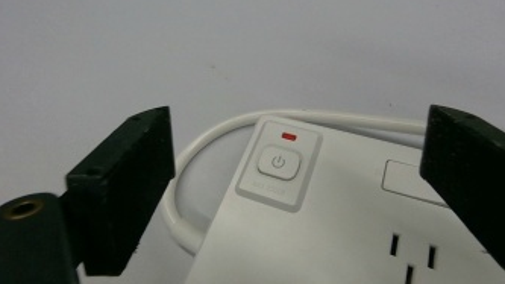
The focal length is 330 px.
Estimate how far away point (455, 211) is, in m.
0.08
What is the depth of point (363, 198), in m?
0.13
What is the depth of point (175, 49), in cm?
24.0
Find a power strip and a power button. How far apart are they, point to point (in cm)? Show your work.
Power strip: at (332, 216), depth ~ 13.0 cm
Power button: at (279, 160), depth ~ 14.6 cm
Gap in the image plane ~ 2.8 cm
Depth gap = 14.6 - 13.0 = 1.6 cm
Distance = sqrt(gap in the image plane**2 + depth gap**2) = sqrt(2.8**2 + 1.6**2) = 3.2 cm
